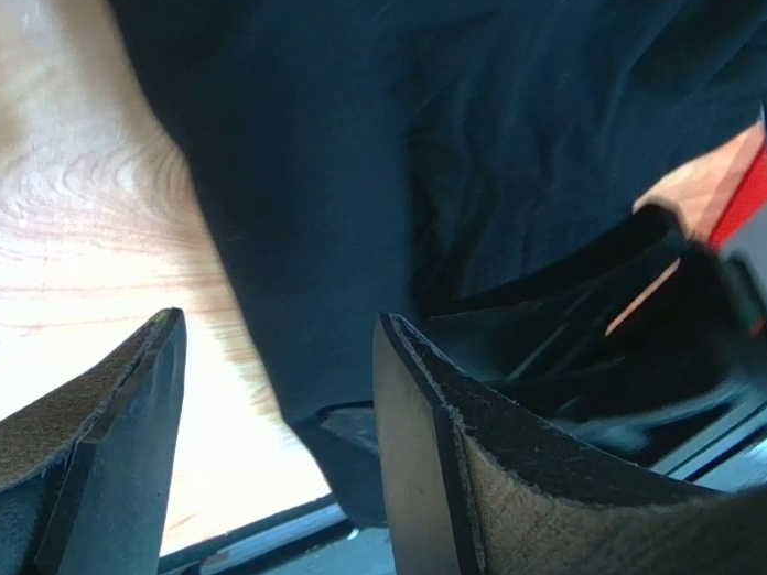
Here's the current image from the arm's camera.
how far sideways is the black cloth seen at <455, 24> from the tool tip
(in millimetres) 55 mm to the right
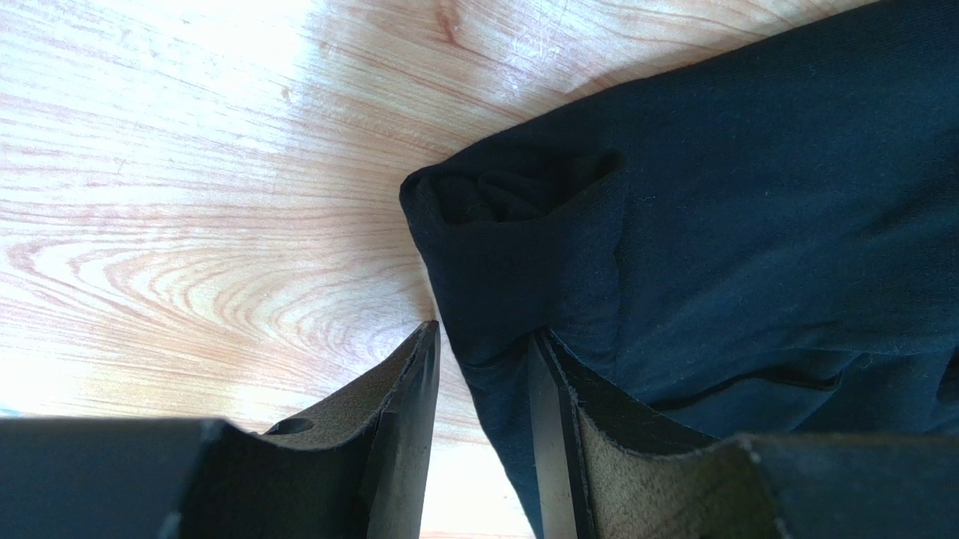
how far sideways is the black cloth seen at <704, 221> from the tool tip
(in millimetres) 64 mm to the right
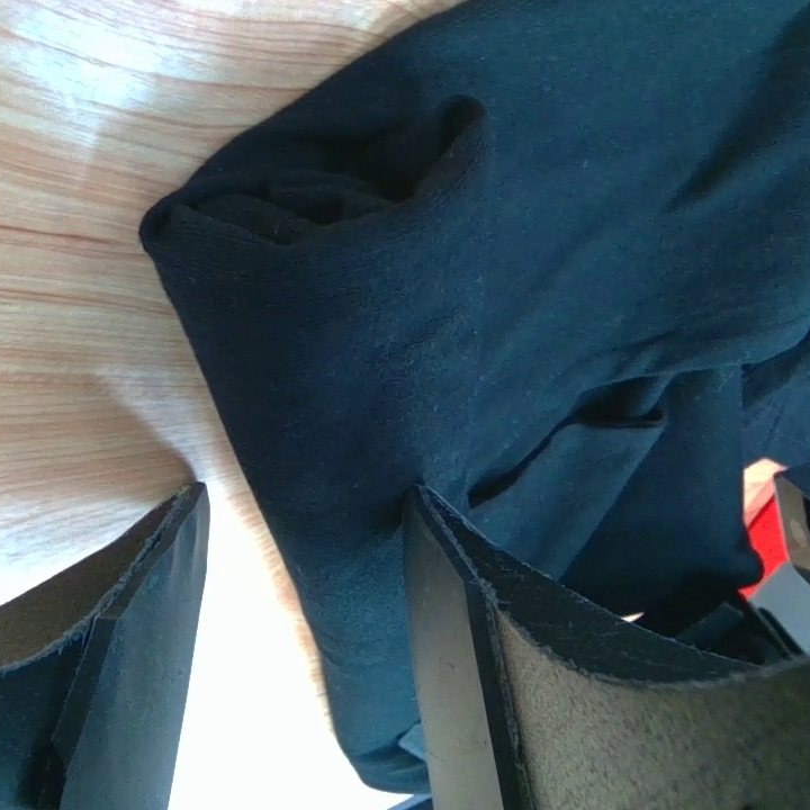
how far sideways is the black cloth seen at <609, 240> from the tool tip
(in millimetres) 72 mm to the right
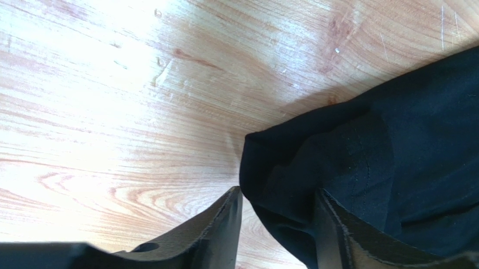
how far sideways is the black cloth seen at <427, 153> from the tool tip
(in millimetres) 95 mm to the right
